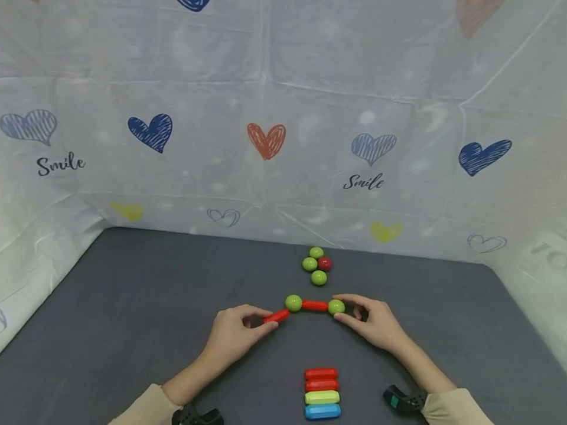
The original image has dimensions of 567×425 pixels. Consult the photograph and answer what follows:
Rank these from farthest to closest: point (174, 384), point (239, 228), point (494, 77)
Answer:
1. point (239, 228)
2. point (494, 77)
3. point (174, 384)

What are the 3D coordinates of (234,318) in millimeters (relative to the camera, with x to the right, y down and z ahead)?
(-81, 194, 463)

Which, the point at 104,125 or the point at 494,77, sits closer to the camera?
the point at 494,77

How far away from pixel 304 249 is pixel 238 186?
248 mm

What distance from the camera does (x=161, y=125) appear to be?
0.510m

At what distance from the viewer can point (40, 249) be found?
1.820ft

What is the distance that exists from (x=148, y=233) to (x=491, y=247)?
84.1 cm

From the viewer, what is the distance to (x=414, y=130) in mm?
510

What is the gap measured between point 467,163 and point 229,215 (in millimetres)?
515

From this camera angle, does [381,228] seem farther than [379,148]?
Yes

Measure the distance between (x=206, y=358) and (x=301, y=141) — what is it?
1.411 feet

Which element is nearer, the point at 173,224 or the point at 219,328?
the point at 219,328

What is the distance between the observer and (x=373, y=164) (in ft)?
1.821

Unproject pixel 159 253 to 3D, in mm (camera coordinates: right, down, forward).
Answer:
(-302, 112, 681)

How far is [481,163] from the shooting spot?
53.5cm

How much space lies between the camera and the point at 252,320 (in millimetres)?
509

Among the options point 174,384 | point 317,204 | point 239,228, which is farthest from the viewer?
point 239,228

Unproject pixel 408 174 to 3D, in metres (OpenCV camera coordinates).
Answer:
(0.253, -0.085, 0.572)

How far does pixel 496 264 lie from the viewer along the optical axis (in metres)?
0.660

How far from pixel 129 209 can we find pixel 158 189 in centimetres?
10.7

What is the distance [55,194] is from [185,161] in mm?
285

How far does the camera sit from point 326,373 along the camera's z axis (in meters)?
0.457

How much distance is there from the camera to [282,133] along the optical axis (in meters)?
0.519
